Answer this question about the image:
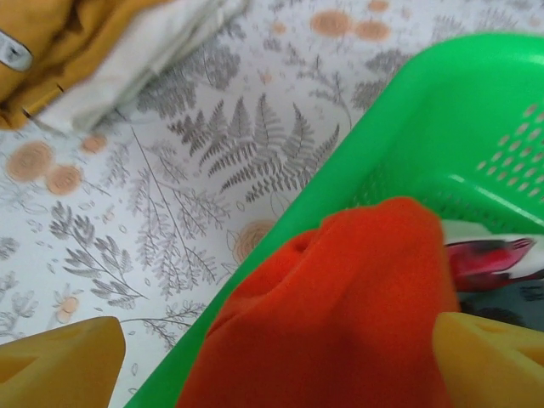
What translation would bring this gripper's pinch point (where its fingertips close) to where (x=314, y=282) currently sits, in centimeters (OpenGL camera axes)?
(1.1, 1.2, -0.6)

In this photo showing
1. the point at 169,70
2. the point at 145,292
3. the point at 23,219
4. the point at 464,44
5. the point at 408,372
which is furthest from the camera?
the point at 169,70

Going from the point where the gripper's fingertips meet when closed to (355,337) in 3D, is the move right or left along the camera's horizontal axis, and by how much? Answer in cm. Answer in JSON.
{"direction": "right", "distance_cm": 2.3}

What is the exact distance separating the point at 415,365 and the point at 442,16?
1.146ft

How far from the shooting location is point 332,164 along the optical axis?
0.489 feet

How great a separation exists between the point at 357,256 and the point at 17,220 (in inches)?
10.81

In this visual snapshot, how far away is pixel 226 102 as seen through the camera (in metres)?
0.29

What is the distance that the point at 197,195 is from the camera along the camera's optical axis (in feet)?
0.84

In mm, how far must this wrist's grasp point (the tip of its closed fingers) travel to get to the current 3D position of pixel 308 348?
10

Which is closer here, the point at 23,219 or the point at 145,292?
the point at 145,292

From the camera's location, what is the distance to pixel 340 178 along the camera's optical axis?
0.481ft

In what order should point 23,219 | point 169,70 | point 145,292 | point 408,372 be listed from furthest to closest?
point 169,70, point 23,219, point 145,292, point 408,372

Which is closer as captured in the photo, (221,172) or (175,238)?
(175,238)

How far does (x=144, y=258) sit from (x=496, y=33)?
0.26 metres

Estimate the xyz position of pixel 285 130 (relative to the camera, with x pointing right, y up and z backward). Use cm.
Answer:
(0.9, 6.1, -27.8)

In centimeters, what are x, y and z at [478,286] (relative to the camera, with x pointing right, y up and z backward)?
(11.0, -4.4, -17.7)

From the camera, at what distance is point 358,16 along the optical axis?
1.085ft

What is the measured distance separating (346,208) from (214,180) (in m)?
0.14

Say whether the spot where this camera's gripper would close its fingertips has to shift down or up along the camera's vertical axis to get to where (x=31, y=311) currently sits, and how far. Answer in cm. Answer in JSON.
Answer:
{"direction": "down", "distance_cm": 3.9}

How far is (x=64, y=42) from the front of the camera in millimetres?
258

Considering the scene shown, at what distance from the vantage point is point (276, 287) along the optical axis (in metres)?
0.10

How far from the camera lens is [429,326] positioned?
3.88 inches

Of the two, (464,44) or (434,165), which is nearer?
(464,44)

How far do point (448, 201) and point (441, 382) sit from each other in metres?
0.17

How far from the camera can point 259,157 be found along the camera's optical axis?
268 millimetres

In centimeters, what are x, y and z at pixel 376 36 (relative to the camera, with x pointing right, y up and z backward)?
(9.9, 16.1, -31.7)

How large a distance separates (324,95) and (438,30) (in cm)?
13.8
